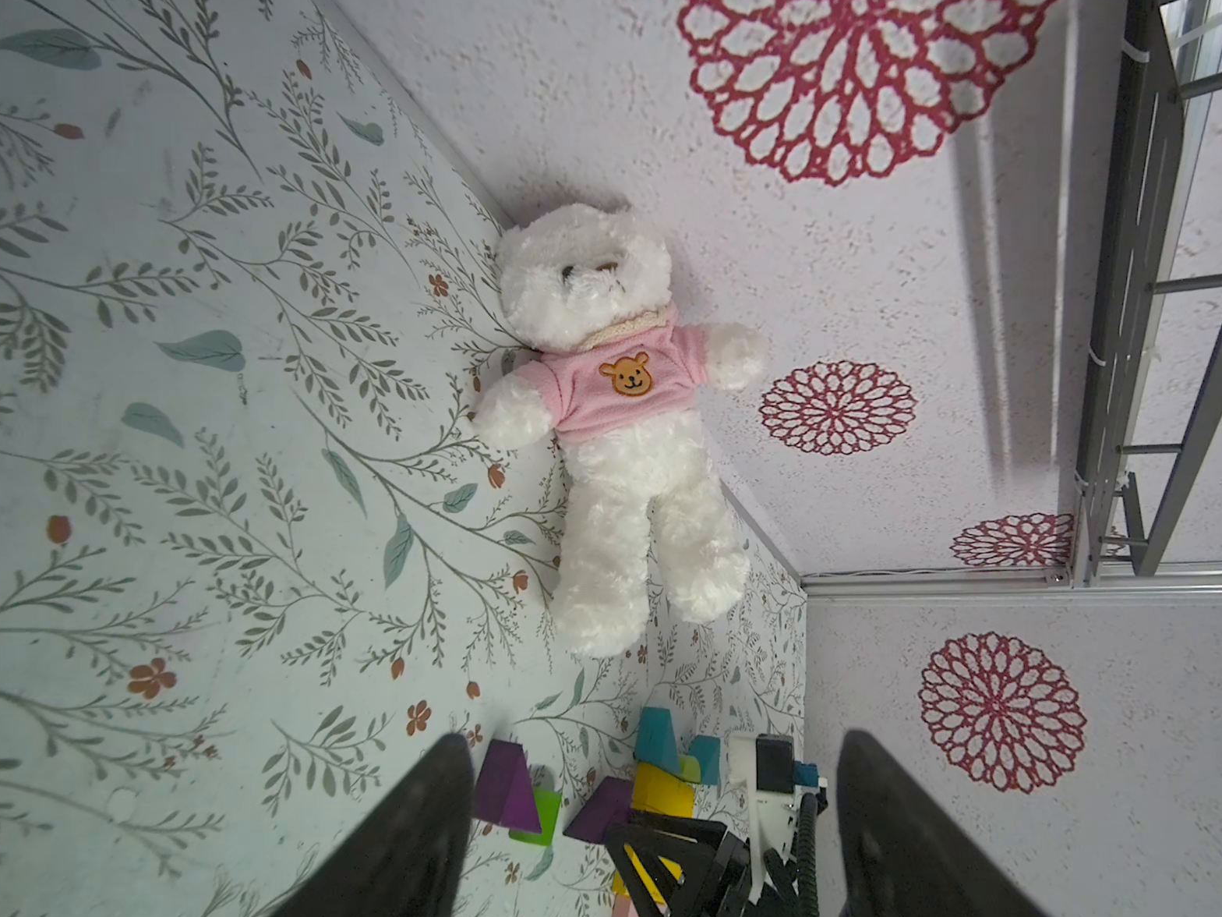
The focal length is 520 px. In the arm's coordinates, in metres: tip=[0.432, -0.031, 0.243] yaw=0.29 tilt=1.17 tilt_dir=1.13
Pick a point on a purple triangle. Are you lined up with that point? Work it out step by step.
Purple triangle: at (504, 784)
Spot straight below the gripper: (664, 756)
Offset right in the picture ~ 0.159 m (measured in the arm's xy plane; from this camera angle, the point appears left of the landing spot)
Offset up in the picture ~ -0.064 m
Picture right, in the arm's axes = (cos(yaw), sin(yaw)) = (cos(0.29), sin(0.29)) = (0.958, 0.286)
Picture up, in the arm's axes = (-sin(yaw), cos(yaw)) = (-0.286, 0.958)
Move = offset right * picture right + offset up * picture up = 0.159 * (0.958, 0.286) + (-0.064) * (-0.286, 0.958) = (0.171, -0.016) m
Target = tip + move = (0.432, -0.031) + (0.171, -0.016) = (0.603, -0.047) m
Length of the move = sqrt(0.171**2 + (-0.016)**2) = 0.172 m
Lined up (within 0.02 m)? 0.172 >= 0.02, so no
